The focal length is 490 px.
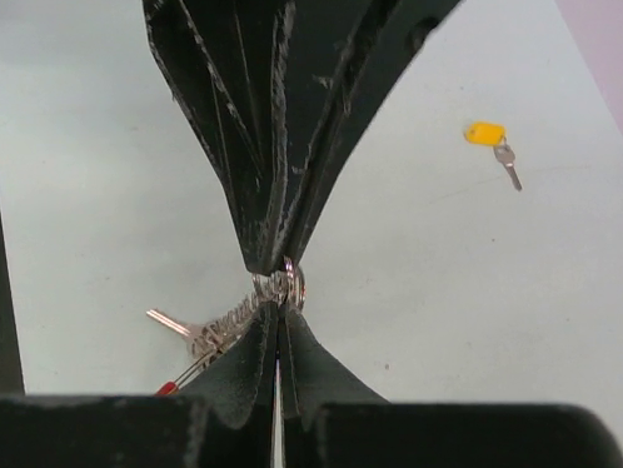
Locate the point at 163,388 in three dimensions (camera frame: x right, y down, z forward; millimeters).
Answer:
(-95, 99, 303)

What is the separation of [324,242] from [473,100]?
0.271 m

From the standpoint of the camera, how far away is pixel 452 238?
0.463m

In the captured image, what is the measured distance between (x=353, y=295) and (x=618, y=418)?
29.0 cm

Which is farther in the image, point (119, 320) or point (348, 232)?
point (348, 232)

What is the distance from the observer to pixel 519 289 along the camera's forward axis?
0.474m

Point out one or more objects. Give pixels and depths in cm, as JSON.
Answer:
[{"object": "yellow key", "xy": [488, 135], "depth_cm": 52.3}, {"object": "silver key blade", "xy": [172, 323], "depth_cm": 32.3}]

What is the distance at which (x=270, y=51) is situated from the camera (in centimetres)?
11.5

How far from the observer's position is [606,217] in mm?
573

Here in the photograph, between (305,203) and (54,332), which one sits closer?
(305,203)

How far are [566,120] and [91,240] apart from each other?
55.7cm

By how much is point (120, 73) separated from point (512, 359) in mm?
408

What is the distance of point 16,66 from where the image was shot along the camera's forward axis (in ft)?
1.139

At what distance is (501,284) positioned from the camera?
0.466 meters

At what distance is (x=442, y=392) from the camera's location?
39.3 centimetres

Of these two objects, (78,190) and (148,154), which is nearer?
(78,190)

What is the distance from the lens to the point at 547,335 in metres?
0.465

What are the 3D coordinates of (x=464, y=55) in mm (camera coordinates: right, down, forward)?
(173, -202, 574)
